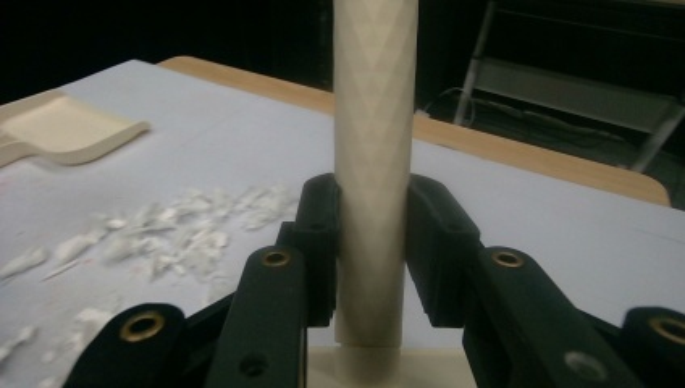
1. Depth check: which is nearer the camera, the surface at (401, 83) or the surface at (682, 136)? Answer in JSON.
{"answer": "surface at (401, 83)"}
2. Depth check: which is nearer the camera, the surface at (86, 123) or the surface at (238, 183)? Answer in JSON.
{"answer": "surface at (238, 183)"}
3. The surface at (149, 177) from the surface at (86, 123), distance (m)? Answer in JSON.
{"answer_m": 0.156}
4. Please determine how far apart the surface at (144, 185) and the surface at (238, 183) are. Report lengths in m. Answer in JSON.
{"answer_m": 0.094}
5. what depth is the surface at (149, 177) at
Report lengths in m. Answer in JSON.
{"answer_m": 0.365}
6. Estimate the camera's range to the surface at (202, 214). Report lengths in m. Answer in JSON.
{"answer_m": 0.326}
